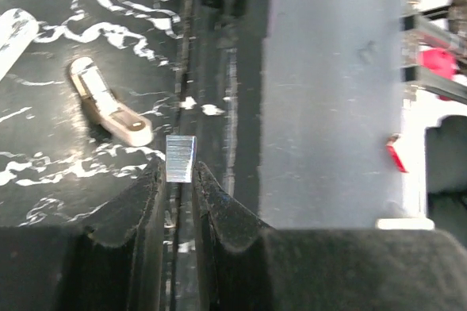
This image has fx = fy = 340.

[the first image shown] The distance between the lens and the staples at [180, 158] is 5.7in.
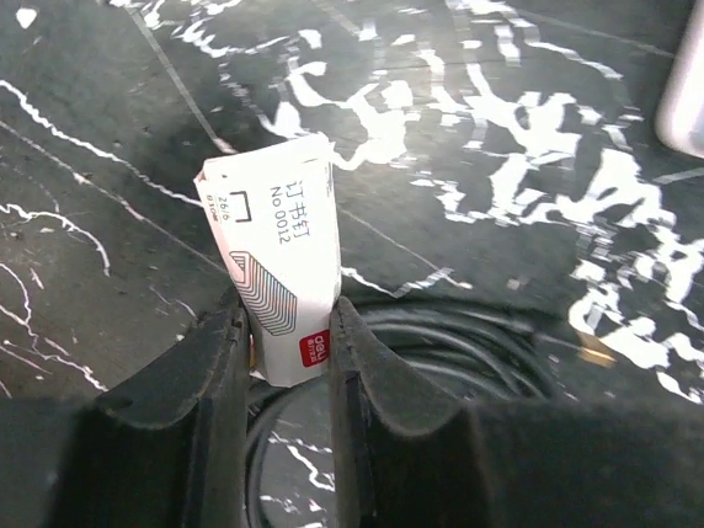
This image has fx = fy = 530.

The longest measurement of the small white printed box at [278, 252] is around 2.2in.
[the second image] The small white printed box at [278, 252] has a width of 1.0in.
